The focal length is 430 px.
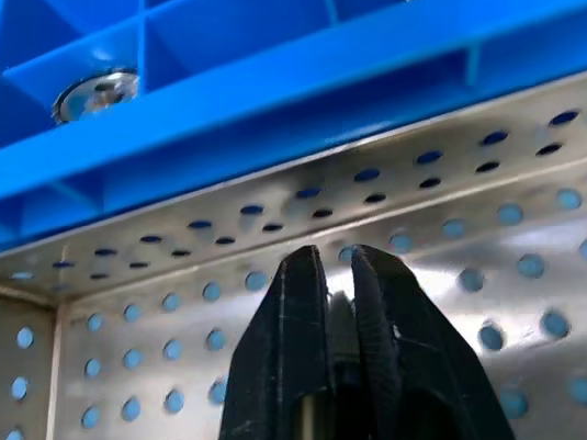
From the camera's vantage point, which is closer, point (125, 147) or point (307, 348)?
point (307, 348)

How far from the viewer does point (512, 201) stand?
0.12 metres

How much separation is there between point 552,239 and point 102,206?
115 millimetres

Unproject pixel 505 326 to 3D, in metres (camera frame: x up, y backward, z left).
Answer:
(-0.027, -0.108, -0.053)

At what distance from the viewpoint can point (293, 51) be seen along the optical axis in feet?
0.27

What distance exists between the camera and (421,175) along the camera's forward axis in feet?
0.35

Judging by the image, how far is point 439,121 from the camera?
0.09m

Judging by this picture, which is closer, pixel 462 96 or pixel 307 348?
pixel 307 348

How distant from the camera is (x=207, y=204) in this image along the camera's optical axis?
10.6 centimetres

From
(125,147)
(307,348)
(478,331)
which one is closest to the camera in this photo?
(307,348)

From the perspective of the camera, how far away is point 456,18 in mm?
73

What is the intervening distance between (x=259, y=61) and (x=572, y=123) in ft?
0.25

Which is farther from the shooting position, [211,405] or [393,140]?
[211,405]

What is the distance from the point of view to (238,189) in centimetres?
10.4

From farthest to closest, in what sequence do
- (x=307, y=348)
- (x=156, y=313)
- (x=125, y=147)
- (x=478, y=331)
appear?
(x=156, y=313), (x=478, y=331), (x=125, y=147), (x=307, y=348)

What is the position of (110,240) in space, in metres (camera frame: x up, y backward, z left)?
(-0.006, -0.117, 0.050)

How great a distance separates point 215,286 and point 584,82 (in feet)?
0.34

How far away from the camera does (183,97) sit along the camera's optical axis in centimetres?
8.5

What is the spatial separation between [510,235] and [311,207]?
5.3 centimetres

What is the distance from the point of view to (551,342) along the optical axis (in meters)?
0.10

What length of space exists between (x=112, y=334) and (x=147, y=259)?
3.4cm

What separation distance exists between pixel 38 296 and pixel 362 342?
0.388 ft

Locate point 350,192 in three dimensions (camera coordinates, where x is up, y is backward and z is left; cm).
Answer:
(0.7, -10.8, -1.4)
